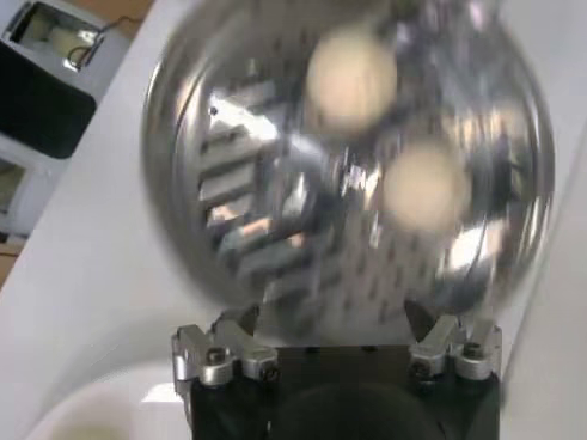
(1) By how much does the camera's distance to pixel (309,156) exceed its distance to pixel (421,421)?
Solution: 22.3 centimeters
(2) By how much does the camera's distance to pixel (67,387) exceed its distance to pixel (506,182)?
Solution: 13.2 centimeters
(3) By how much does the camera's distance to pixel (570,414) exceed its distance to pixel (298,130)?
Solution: 11.7 centimeters
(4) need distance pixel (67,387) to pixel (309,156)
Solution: 37.0 centimeters
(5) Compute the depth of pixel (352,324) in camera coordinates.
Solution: 32.4 centimeters
